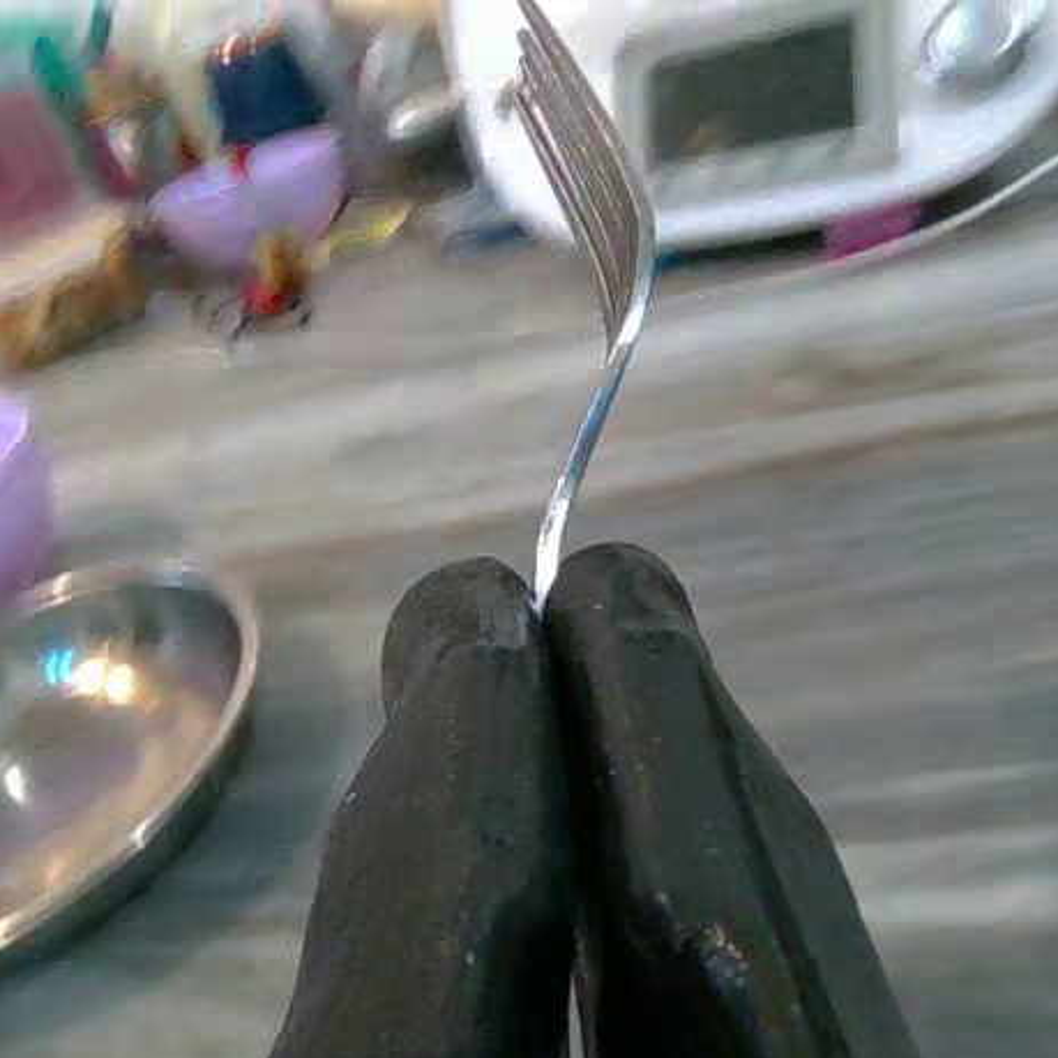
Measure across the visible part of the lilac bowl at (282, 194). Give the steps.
Actual size ≈ 12.6 cm
Opposite edges: (169, 236), (344, 172)
Size in pixels = √((344 - 169)² + (236 - 172)²) = 186 px
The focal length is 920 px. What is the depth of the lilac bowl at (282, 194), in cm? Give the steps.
Distance = focal length × actual size / size in pixels = 920 × 12.6 / 186 = 62.3 cm
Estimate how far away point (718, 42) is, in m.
0.41
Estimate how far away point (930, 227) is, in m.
0.39
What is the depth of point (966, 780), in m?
0.19
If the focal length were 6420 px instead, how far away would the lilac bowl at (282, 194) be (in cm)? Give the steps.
Distance = focal length × actual size / size in pixels = 6420 × 12.6 / 186 = 434.9 cm
